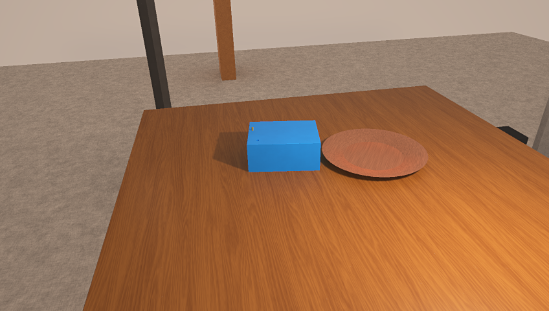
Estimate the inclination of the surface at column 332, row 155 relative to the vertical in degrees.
76°

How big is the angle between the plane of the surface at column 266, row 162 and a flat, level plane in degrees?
90°

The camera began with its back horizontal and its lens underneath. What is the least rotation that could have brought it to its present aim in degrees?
61°

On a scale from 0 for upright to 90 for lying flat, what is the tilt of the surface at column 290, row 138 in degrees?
90°

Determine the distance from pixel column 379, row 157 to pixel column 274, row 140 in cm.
27.1 cm

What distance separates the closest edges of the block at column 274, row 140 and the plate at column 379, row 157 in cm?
1.2 cm

